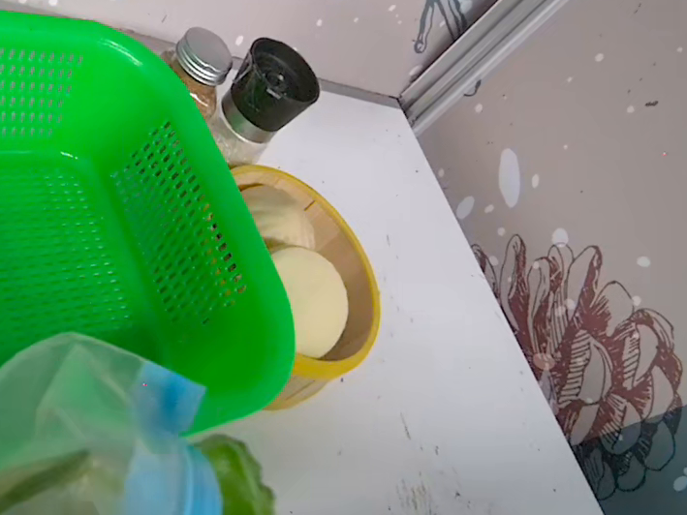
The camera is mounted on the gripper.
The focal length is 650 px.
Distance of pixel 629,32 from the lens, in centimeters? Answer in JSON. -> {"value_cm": 79.1}
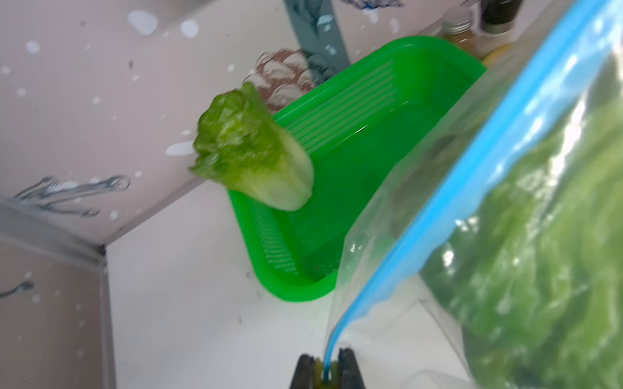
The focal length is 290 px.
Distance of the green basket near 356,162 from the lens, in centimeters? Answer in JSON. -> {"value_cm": 48.0}
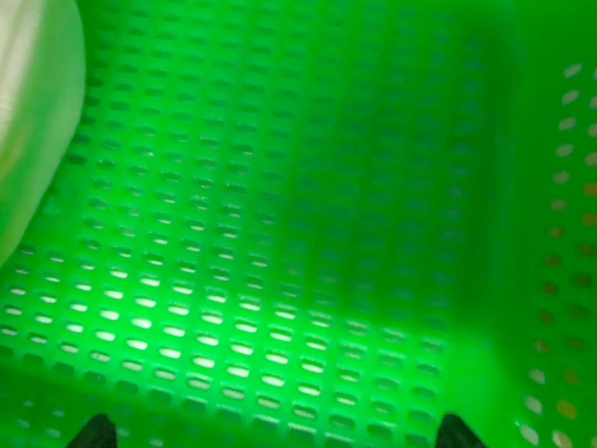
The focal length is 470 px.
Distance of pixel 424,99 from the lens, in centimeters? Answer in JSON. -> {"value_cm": 15.8}
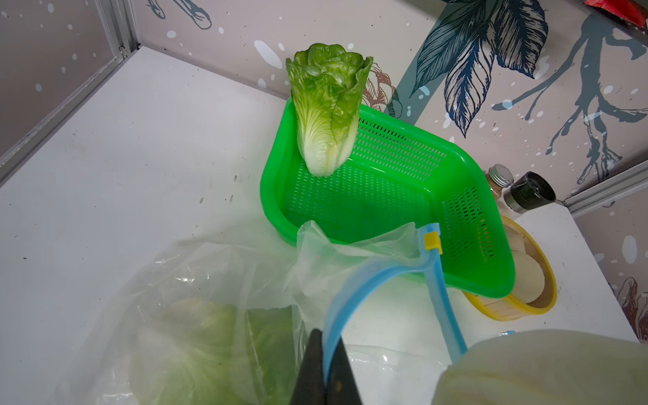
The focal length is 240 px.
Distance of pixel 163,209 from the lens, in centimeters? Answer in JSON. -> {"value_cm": 32.4}
